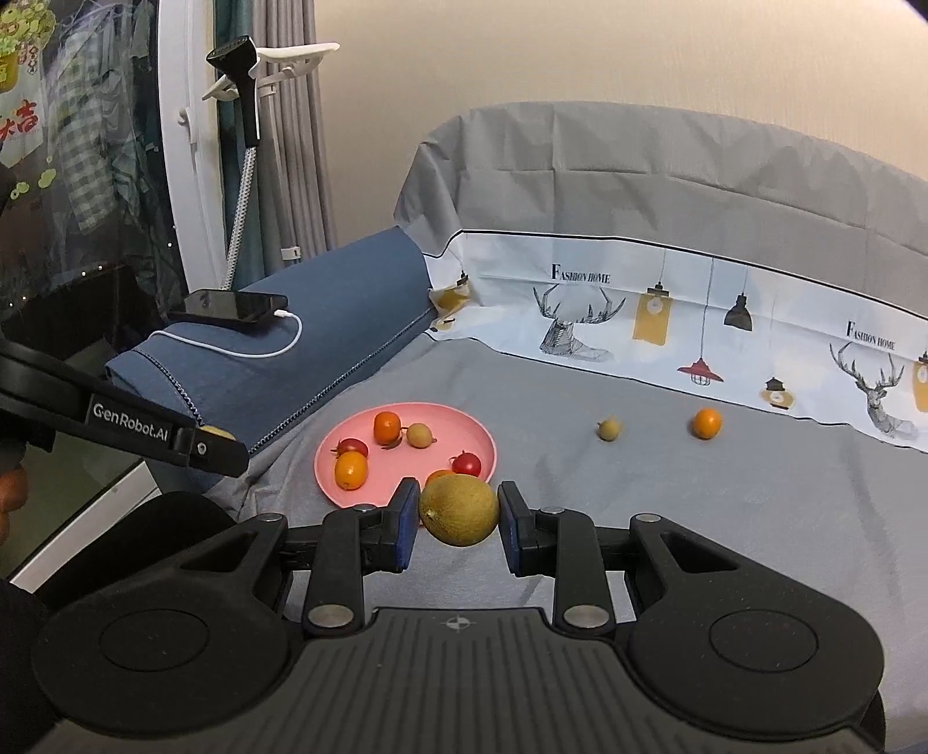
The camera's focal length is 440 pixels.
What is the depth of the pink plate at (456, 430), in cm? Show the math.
True size ≈ 19.8 cm
Edges: (315, 472), (487, 430)
Size in pixels = √((487 - 315)² + (472 - 430)²) = 177 px
Distance from the camera = focal length × true size / size in pixels = 440 × 19.8 / 177 = 49.2 cm
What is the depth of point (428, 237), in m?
0.801
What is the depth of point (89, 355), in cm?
133.3
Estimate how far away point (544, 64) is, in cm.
73.6
